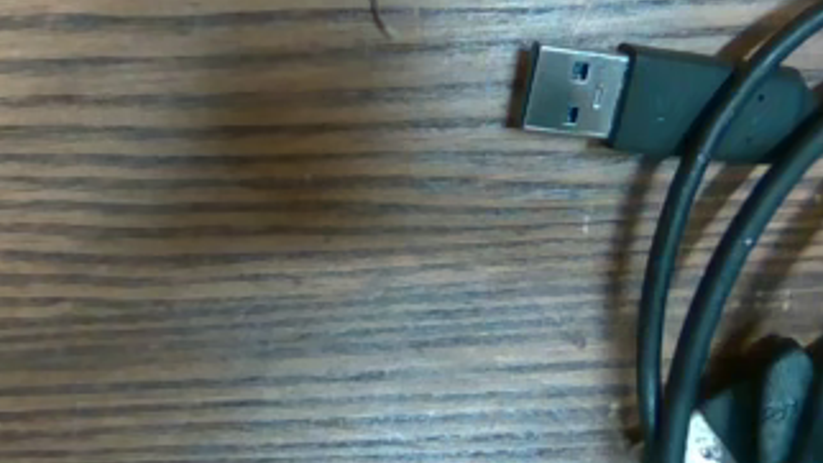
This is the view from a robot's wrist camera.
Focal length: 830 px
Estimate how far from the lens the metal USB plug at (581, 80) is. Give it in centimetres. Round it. It's roughly 12 centimetres from the lens.
